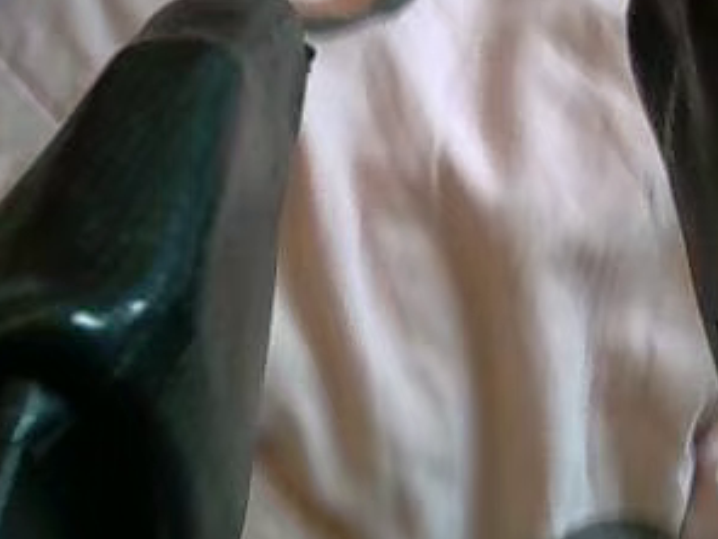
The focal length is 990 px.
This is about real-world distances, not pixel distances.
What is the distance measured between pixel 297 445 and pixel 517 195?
0.086 meters

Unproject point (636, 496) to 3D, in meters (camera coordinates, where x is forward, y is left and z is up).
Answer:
(0.267, -0.076, -0.062)

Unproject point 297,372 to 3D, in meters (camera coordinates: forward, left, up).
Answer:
(0.250, 0.015, -0.025)

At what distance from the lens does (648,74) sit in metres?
0.094

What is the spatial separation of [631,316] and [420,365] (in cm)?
6.0

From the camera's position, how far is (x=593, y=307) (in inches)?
10.22

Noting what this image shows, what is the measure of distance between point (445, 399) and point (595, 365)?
0.137ft

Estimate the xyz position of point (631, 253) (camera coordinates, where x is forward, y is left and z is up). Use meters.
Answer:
(0.261, -0.075, 0.004)

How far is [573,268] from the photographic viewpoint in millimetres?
258

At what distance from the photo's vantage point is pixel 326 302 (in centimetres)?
25.3

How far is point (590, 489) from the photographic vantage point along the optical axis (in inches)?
10.36

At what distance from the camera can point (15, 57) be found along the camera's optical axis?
381mm

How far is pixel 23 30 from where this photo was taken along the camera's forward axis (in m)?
0.385

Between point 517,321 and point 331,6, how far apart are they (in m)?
0.114

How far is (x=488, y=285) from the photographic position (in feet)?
0.843

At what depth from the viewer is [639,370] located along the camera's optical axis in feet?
0.863

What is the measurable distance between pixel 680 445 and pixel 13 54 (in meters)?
0.283

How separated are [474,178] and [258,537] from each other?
10.6 cm
